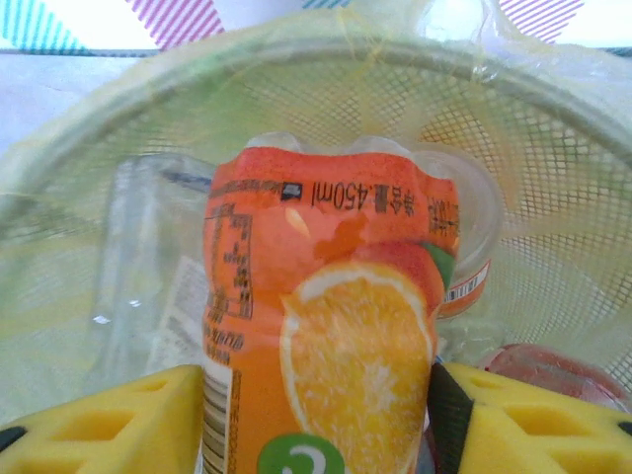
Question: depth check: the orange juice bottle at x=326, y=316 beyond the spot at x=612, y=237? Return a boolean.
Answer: false

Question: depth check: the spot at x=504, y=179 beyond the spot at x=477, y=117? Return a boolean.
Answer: true

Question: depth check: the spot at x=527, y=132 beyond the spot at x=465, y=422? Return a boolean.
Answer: true

